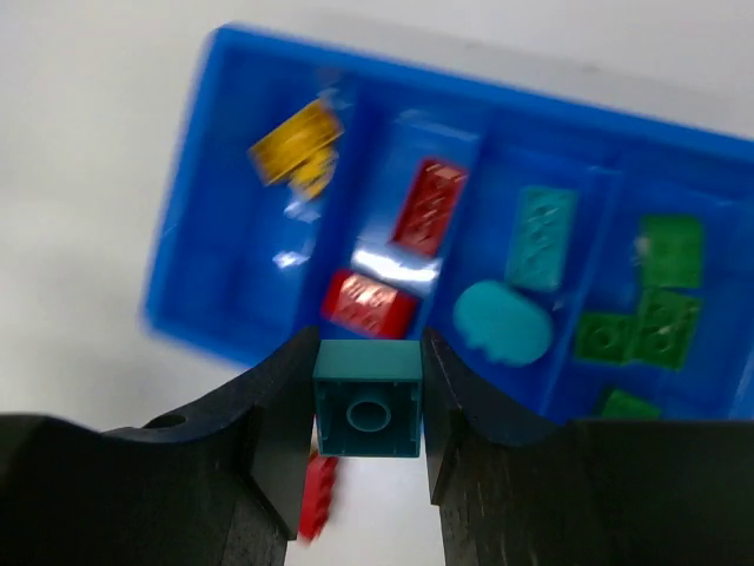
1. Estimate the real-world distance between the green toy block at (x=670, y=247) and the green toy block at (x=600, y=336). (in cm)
7.1 cm
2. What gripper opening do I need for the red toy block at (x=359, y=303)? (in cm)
3.5 cm
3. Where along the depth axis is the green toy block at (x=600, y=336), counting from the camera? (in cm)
29.6 cm
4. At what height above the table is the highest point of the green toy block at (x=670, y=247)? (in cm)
2.7 cm
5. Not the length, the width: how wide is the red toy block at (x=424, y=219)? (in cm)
3.2 cm
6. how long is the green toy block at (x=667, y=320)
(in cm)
4.6 cm
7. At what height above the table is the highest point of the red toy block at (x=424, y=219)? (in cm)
3.0 cm
